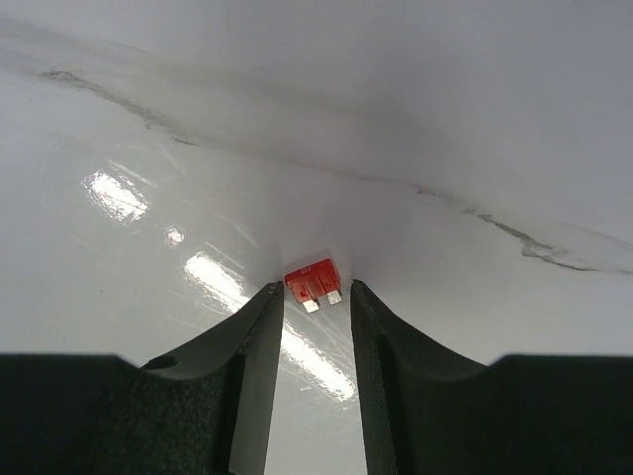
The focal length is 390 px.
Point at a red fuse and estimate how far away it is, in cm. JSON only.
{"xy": [315, 281], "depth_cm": 14.9}
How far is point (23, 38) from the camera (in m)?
0.119
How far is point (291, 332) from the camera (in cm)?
16.0
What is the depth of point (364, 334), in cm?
9.2
